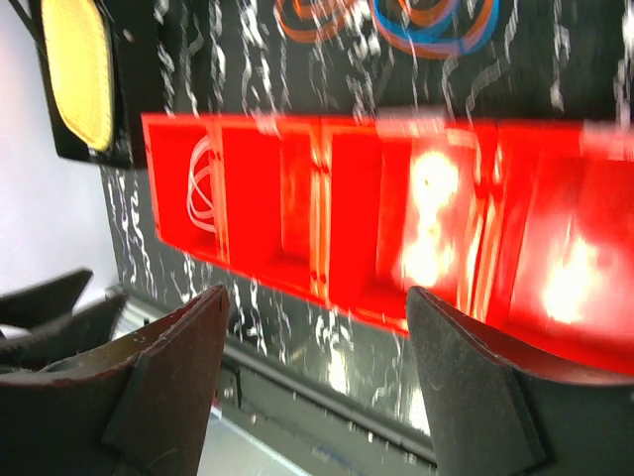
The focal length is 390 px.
### depth check: the spot at pixel (x=121, y=256) beyond the spot at pixel (x=156, y=335)? Format: JSON
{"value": true}

### What's the 3D distance the spot at pixel (x=156, y=335) to the spot at pixel (x=554, y=121)? I need it in metres. Format: JSON
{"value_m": 0.277}

### How far off is the spot at pixel (x=217, y=293) from whoever took this picture? I need it in metres. Format: JSON
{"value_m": 0.133}

### nearer the camera? the spot at pixel (x=80, y=258) or the spot at pixel (x=538, y=141)
Format: JSON
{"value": "spot at pixel (x=538, y=141)"}

### The spot at pixel (x=554, y=121) is how far from the camera? I need it in metres. Format: JSON
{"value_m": 0.259}

### How far off is the spot at pixel (x=59, y=383) from whoever took this picture? I need it in metres. Format: JSON
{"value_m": 0.054}

### Find the distance between the spot at pixel (x=80, y=258) and the spot at pixel (x=59, y=383). I need it in metres. Format: JSON
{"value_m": 0.797}

### If you stretched a string from the spot at pixel (x=217, y=293) straight to the spot at pixel (x=121, y=256), how long would it be? I need it in metres. Format: JSON
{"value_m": 0.668}

